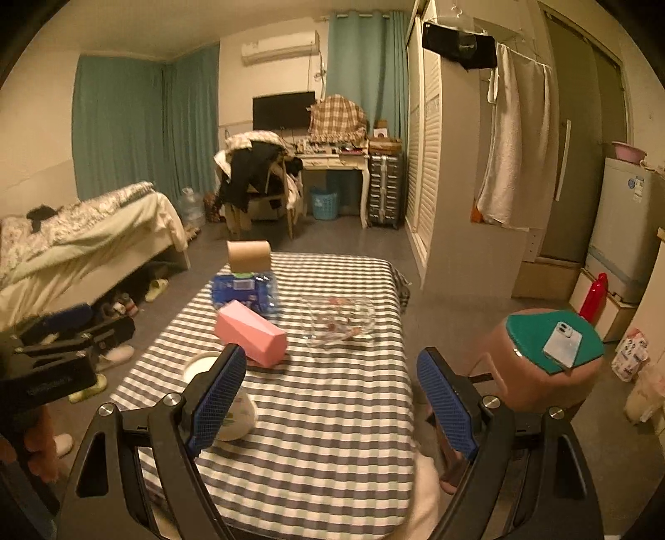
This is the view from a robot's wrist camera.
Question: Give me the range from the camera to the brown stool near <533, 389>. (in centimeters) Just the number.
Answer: 32.5

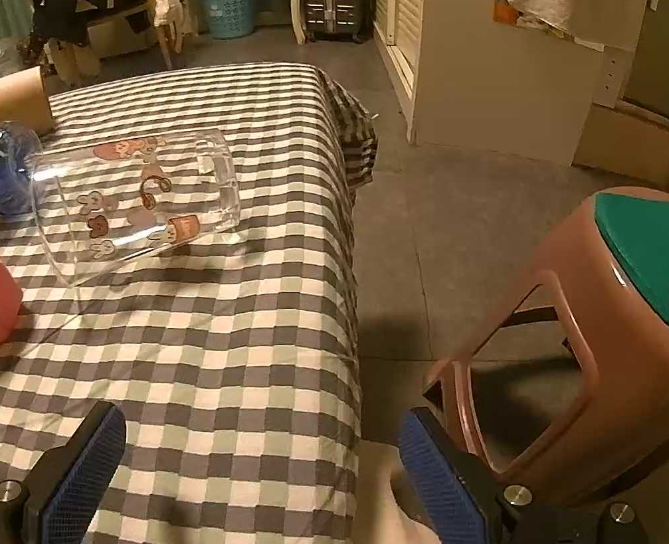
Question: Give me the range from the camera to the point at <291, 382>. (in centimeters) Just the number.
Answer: 15.4

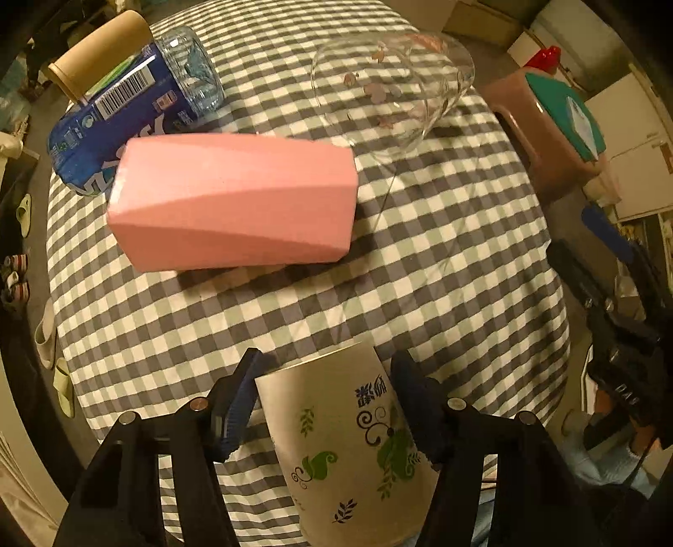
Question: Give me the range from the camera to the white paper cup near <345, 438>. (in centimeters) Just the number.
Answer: 8.2

